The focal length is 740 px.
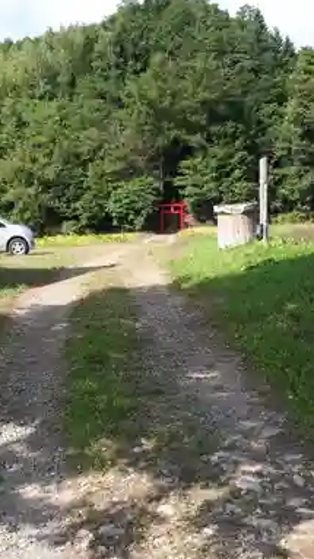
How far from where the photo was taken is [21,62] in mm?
64711

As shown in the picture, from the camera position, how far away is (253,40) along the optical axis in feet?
195

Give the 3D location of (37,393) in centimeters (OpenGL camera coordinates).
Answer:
(-121, -115, -737)

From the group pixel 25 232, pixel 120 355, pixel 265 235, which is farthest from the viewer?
pixel 25 232

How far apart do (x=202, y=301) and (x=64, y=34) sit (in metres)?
60.3

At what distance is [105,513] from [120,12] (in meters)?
64.5

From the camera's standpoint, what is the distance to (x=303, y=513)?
445cm

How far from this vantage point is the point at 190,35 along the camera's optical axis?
59.9 metres

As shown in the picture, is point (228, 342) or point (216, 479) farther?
point (228, 342)

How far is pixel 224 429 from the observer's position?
601cm

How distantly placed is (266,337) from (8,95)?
5504 cm

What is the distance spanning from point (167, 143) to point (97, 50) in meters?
16.5

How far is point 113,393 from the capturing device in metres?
7.02

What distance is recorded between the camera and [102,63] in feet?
196

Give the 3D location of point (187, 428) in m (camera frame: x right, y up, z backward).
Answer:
(0.26, -1.24, -6.04)

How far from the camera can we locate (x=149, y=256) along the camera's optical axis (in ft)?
75.7

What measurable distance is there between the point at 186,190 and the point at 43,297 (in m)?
34.4

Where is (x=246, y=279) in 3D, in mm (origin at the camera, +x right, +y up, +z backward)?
(1639, -10, -13633)

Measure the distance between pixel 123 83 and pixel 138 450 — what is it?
53449 mm

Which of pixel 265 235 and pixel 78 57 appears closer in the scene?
pixel 265 235

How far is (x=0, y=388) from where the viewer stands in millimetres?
7651

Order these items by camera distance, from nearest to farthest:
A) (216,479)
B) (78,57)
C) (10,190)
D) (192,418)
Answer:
(216,479) < (192,418) < (10,190) < (78,57)

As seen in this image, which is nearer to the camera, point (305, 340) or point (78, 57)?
point (305, 340)
